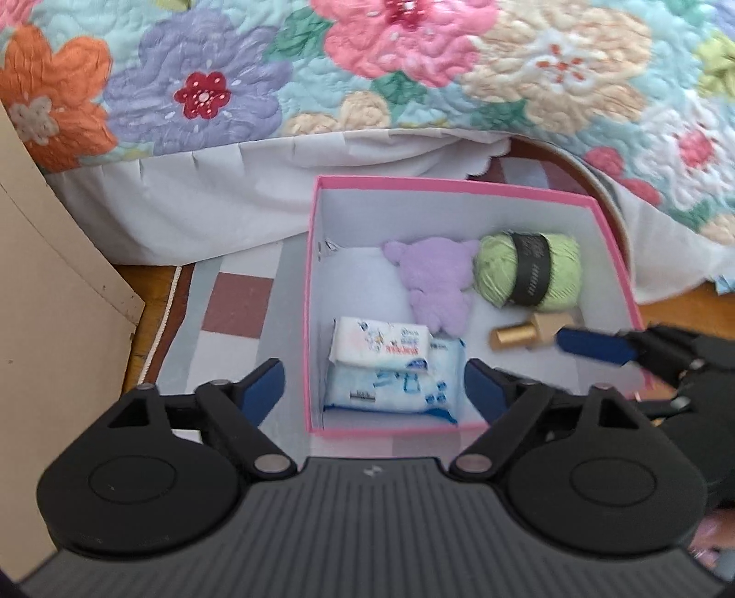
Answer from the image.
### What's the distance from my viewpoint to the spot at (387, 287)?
35.0 centimetres

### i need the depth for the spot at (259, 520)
4.3 centimetres

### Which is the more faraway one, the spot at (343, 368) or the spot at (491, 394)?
the spot at (343, 368)

